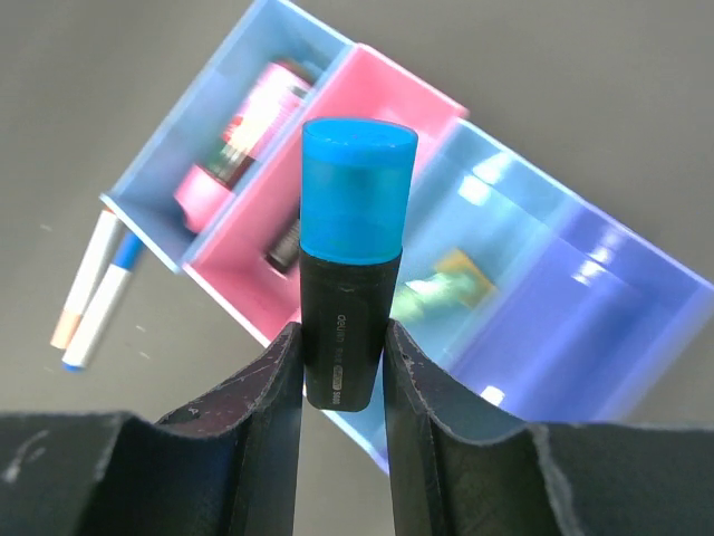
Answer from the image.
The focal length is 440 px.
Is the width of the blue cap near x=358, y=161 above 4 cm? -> no
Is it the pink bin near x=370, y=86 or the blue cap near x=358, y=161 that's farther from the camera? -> pink bin
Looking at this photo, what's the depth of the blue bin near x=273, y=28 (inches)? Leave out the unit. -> 11.1
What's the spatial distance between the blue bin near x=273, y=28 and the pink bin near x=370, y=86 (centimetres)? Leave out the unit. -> 7.4
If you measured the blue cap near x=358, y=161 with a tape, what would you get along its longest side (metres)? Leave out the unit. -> 0.036
